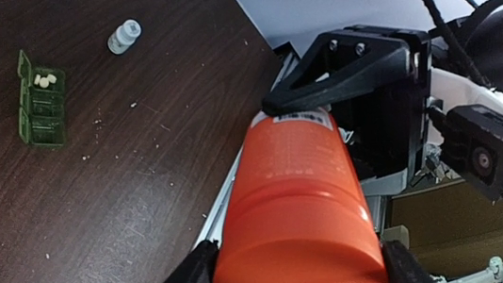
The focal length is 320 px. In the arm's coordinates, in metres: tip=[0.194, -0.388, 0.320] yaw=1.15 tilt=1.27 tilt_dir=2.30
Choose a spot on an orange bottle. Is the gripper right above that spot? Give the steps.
Orange bottle: at (301, 247)
Where the gripper would land: (65, 250)
Error right in the image ≈ -0.022 m (measured in the arm's xy plane; from this camera angle, the point appears right of the landing spot)
Error up in the image ≈ -0.001 m
Image right, in the arm's axes = (cos(yaw), sin(yaw)) = (cos(1.15), sin(1.15)) = (0.408, 0.913)
Image up, in the arm's axes = (-sin(yaw), cos(yaw)) = (-0.913, 0.408)
Move = error right * image right + error up * image up = -0.022 * (0.408, 0.913) + (-0.001) * (-0.913, 0.408) = (-0.008, -0.020) m
Goal = tip + move = (0.194, -0.388) + (-0.008, -0.020) = (0.186, -0.408) m
Distance to move = sqrt((-0.008)^2 + (-0.020)^2) = 0.022 m
Lined up (within 0.02 m)? 0.022 >= 0.02, so no
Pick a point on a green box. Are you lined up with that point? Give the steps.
Green box: at (41, 104)
Where the gripper would land: (65, 250)
Error right in the image ≈ -0.079 m
Error up in the image ≈ 0.139 m
Image right, in the arm's axes = (cos(yaw), sin(yaw)) = (cos(1.15), sin(1.15)) = (0.408, 0.913)
Image up, in the arm's axes = (-sin(yaw), cos(yaw)) = (-0.913, 0.408)
Move = error right * image right + error up * image up = -0.079 * (0.408, 0.913) + 0.139 * (-0.913, 0.408) = (-0.159, -0.015) m
Goal = tip + move = (0.194, -0.388) + (-0.159, -0.015) = (0.035, -0.403) m
Distance to move = sqrt((-0.159)^2 + (-0.015)^2) = 0.160 m
Lined up (within 0.02 m)? 0.160 >= 0.02, so no
